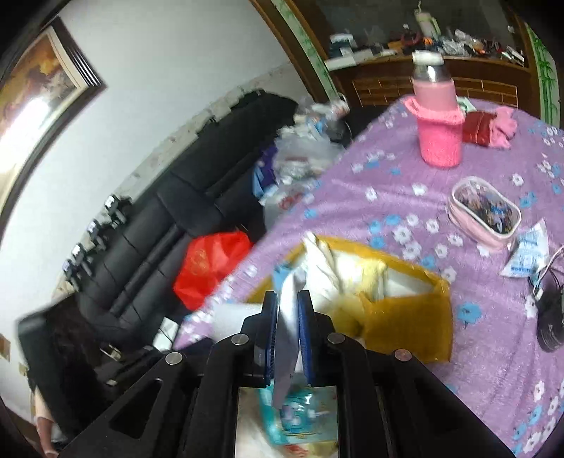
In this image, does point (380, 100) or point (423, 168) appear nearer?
point (423, 168)

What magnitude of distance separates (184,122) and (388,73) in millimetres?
1167

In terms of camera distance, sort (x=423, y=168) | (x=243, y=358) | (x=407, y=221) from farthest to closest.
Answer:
(x=423, y=168)
(x=407, y=221)
(x=243, y=358)

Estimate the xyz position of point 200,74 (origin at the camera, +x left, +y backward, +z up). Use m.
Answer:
(0.533, -0.974, 1.043)

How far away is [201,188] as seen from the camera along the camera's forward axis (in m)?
0.988

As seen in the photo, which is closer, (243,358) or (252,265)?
(243,358)

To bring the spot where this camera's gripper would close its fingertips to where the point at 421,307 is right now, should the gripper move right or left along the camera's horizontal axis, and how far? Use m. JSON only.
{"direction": "right", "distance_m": 0.094}

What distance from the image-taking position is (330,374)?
0.063m

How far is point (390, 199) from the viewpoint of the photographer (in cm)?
27.8

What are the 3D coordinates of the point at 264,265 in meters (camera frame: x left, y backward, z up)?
(0.031, -0.313, -0.034)

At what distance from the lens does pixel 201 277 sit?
805 millimetres

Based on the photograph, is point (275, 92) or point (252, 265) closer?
point (252, 265)

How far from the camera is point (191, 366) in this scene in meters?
0.065

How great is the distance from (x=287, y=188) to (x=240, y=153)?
0.374 meters

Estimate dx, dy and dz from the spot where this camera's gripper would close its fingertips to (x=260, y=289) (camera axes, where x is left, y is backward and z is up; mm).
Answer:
(31, -120, -19)

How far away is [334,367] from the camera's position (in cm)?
6.5

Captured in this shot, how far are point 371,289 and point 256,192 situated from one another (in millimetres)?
967

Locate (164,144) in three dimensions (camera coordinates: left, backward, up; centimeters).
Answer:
(69.0, -100.8, 55.3)

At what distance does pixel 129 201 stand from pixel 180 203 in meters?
0.328

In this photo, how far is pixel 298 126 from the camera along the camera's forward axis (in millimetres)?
1007

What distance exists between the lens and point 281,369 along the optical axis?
0.101 meters

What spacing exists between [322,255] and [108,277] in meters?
1.057

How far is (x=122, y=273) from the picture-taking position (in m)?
0.824

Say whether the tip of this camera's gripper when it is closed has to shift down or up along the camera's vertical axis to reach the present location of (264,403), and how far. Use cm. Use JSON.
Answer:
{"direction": "down", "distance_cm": 8.2}

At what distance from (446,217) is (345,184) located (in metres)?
0.171

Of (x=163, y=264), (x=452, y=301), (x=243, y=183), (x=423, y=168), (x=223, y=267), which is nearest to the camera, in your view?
(x=452, y=301)

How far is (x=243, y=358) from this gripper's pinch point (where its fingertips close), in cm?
6.0
